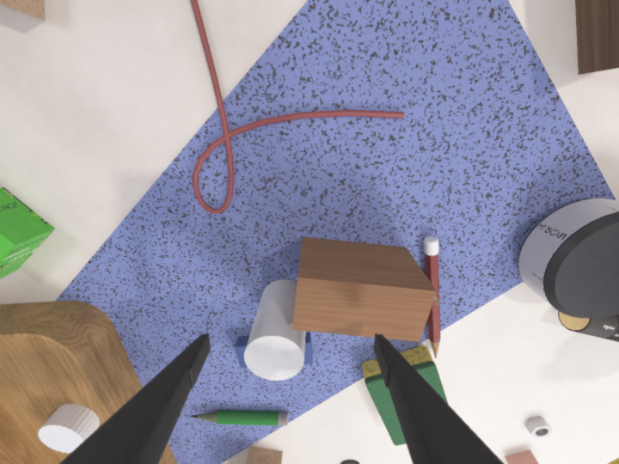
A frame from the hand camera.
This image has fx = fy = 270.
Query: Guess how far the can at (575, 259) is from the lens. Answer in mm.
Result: 178 mm
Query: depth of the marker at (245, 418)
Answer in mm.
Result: 287 mm
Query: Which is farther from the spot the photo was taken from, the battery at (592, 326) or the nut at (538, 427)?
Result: The nut
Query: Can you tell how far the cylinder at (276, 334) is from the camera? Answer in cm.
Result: 17.2 cm
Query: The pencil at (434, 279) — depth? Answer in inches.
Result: 8.5 in
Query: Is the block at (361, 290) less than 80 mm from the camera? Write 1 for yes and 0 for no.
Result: 0
